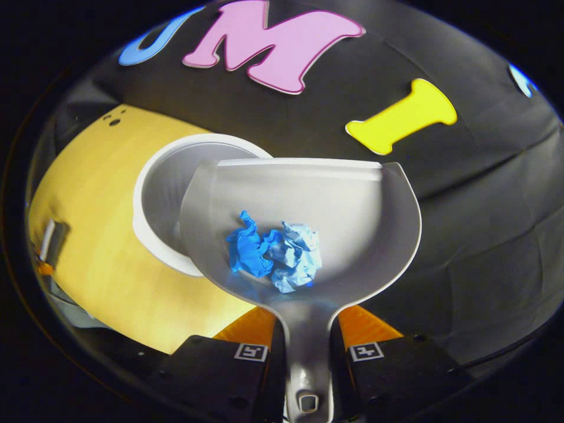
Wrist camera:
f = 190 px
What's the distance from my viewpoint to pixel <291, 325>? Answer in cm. 9.6 centimetres
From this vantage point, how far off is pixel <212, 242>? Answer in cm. 16.1 centimetres
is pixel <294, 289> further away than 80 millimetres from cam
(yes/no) yes
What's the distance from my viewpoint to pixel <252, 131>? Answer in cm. 43.5 centimetres
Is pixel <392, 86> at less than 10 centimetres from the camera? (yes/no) no
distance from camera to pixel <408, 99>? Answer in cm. 23.7 centimetres
